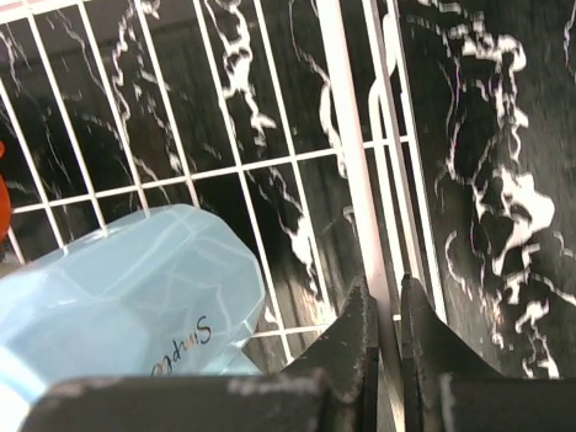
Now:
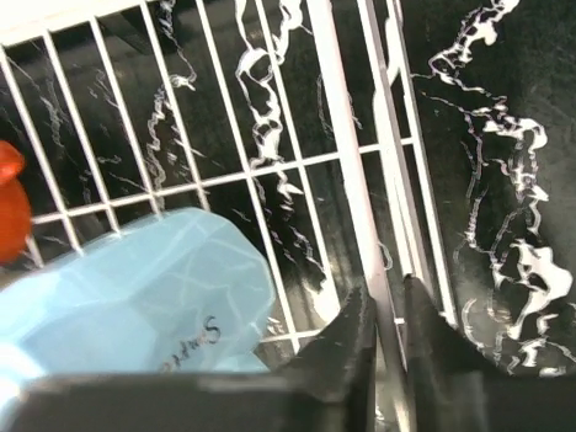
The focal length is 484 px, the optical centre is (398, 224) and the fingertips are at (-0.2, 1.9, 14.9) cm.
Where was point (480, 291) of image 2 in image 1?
[461, 224]
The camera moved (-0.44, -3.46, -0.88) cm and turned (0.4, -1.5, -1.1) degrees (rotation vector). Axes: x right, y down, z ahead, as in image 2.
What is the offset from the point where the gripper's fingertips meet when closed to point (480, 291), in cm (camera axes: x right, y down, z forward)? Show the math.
Match in image 1: (461, 224)
Lens distortion: small
Without the rotation = (461, 224) rotated by (-0.4, 1.5, 1.1) degrees = (474, 229)
Disparity in y = 229 - 291 = -62 px
Pixels from centre = 229 - 224 = 5 px
Depth = (focal length × move down - pixels from centre × move ahead) / disparity = (484 × (-3.46) - 5 × (-0.88)) / (-62) = (-1674.64 - (-4.4)) / (-62) = -1670.24 / (-62) = 26.9 cm
Right of the camera = (x - centre x) × depth / focal length = (480 - 398) × 26.9 / 484 = 4.6 cm
Down from the camera = (y - centre y) × depth / focal length = (291 - 224) × 26.9 / 484 = 3.7 cm
From the fingertips = (right, down, depth) - fingertips = (4.6, 3.7, 26.9) - (-0.2, 1.9, 14.9) = (4.8, 1.8, 12.0) cm
Would closing now pinch that exact spot? no
